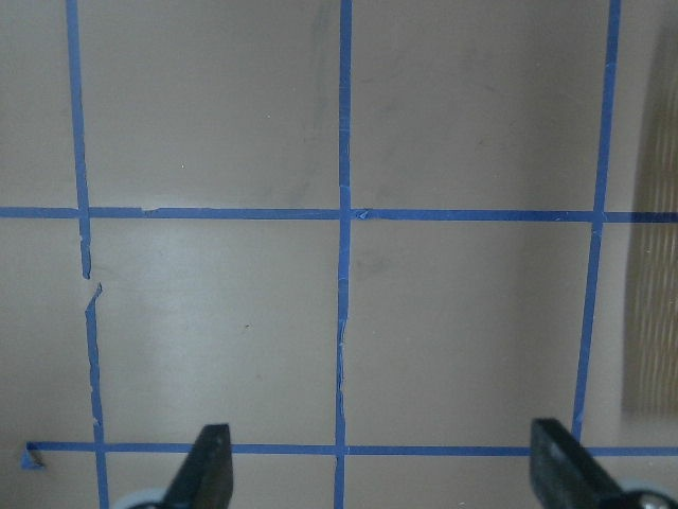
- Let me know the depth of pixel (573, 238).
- around 46.7 centimeters
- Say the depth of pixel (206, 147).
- around 45.4 centimeters
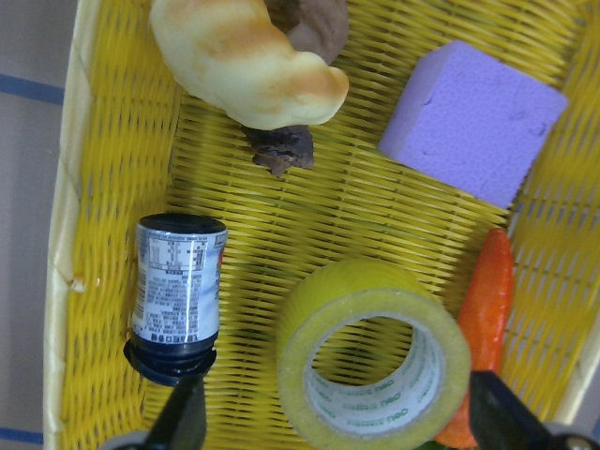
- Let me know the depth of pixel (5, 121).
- around 25.6 centimeters
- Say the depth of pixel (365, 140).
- around 27.5 centimeters
